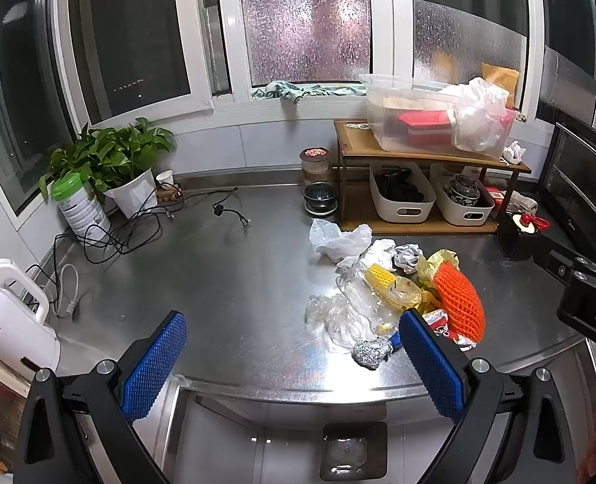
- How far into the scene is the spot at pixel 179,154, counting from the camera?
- About 27.7 in
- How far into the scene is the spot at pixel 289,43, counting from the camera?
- About 20.3 in
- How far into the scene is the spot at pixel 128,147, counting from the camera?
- About 21.5 in
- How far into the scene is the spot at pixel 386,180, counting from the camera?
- About 25.9 in
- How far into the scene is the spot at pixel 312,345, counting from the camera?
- About 15.2 in
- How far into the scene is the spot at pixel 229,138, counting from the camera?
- About 26.3 in
